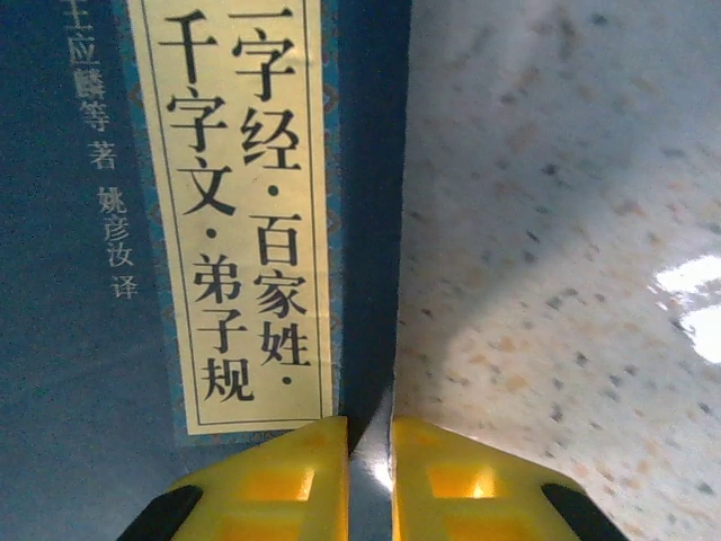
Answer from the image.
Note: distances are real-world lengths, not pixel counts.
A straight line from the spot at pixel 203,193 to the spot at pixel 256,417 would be 4.5 cm long.
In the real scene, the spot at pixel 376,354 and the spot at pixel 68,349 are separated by 6.1 cm, point to point.
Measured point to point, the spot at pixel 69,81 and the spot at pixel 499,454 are 9.3 cm apart.
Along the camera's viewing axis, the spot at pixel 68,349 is 8.6 cm out.
